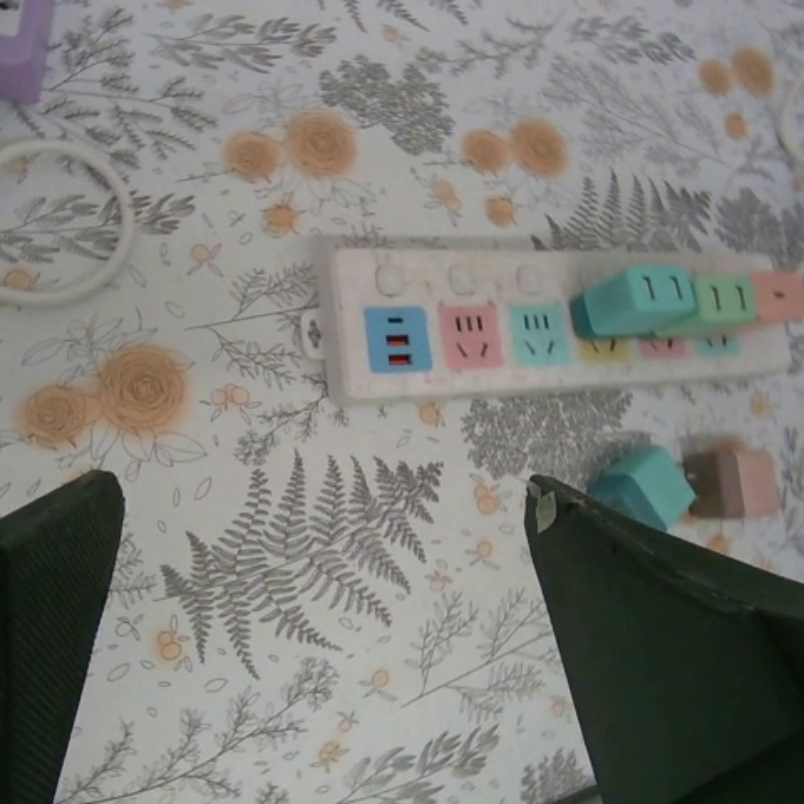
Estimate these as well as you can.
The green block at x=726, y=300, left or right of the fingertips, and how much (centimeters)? Right: 21.0 cm
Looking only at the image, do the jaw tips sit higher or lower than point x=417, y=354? Lower
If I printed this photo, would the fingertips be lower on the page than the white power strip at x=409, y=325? Yes
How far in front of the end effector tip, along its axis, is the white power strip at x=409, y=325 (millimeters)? 166 mm
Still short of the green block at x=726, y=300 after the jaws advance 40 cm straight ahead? No
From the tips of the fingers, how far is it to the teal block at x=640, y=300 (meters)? 0.245 m
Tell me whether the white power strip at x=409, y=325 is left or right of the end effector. Right
